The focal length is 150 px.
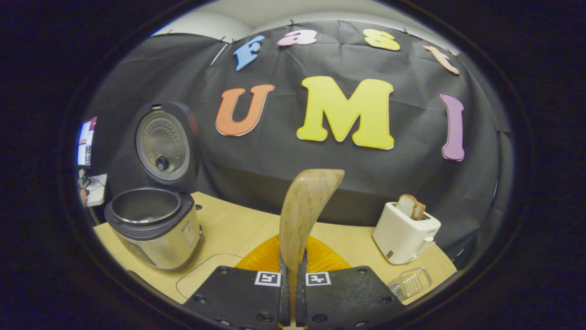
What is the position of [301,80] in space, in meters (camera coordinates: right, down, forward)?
(0.050, -0.477, 0.515)

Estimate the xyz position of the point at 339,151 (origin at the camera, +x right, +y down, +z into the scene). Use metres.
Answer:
(0.174, -0.110, 0.495)

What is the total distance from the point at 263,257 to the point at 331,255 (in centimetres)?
5.0

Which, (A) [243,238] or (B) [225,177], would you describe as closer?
(A) [243,238]

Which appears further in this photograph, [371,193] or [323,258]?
[371,193]

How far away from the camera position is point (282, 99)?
56.1 cm

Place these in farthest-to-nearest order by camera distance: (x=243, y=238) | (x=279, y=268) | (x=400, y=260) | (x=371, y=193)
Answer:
(x=371, y=193)
(x=243, y=238)
(x=400, y=260)
(x=279, y=268)

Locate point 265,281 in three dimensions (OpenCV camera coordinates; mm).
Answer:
(-13, 63, 63)

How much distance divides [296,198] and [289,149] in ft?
1.638

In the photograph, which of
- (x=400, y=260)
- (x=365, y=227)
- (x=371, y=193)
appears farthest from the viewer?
(x=365, y=227)

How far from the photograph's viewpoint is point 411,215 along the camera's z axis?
311 millimetres

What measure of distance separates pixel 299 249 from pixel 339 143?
0.478 m

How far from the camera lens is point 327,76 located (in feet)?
1.533

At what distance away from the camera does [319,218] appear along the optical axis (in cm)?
57.5

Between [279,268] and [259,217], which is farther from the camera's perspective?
[259,217]

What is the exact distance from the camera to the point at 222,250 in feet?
1.091

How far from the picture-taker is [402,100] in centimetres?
35.9

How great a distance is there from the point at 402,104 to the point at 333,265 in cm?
59.8

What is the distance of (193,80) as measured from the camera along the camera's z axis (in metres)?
0.670

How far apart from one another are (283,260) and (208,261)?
31.8cm

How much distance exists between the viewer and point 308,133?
0.531 m

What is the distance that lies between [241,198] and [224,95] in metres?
0.661

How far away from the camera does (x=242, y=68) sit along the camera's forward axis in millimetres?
626
